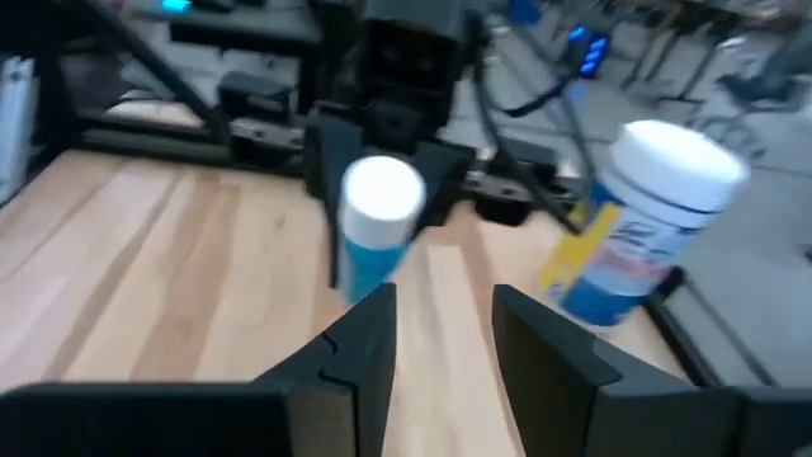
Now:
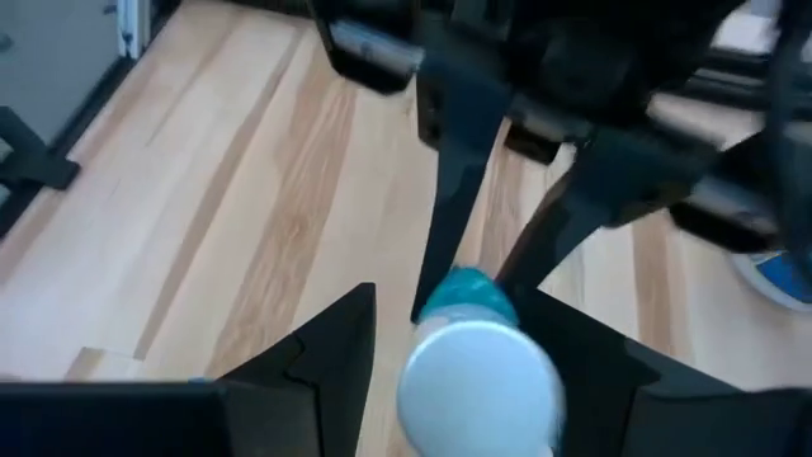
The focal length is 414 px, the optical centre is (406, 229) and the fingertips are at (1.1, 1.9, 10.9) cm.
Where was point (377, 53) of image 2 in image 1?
[268, 134]
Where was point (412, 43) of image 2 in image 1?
[290, 127]
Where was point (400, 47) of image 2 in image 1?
[283, 129]
